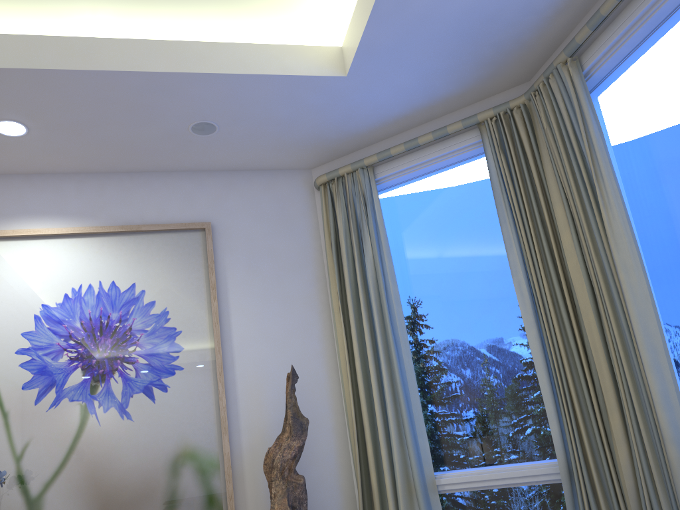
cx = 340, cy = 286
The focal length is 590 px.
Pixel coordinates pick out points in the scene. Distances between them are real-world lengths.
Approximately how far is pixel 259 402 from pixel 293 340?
1.13 feet

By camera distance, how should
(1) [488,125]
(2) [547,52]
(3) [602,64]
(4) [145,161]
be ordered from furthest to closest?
(4) [145,161] > (1) [488,125] > (2) [547,52] > (3) [602,64]

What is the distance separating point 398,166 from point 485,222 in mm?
536

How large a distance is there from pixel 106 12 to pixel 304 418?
1.89 metres

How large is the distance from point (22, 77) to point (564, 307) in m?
2.33

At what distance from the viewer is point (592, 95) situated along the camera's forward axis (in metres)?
2.45

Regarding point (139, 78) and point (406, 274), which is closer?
point (139, 78)

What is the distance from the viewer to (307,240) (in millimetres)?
3152

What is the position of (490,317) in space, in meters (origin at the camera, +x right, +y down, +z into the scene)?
(0.69, 0.14, 2.72)

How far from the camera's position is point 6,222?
2828mm

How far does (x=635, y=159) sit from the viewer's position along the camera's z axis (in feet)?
7.34

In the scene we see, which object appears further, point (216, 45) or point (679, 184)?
point (216, 45)

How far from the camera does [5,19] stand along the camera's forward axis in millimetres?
2288

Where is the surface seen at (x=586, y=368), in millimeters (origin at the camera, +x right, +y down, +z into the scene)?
(992, 328, 2365)

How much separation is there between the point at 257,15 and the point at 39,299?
1.62 meters

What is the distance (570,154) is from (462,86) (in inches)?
24.3

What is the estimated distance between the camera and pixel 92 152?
2808mm

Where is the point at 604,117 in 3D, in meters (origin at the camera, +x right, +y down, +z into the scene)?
(1.07, -0.69, 2.38)

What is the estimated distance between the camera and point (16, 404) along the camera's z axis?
8.54 feet

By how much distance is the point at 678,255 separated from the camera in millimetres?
2074

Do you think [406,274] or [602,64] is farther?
[406,274]

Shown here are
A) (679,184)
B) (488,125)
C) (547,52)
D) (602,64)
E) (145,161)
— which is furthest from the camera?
(145,161)

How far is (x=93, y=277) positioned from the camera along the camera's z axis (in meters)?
2.84
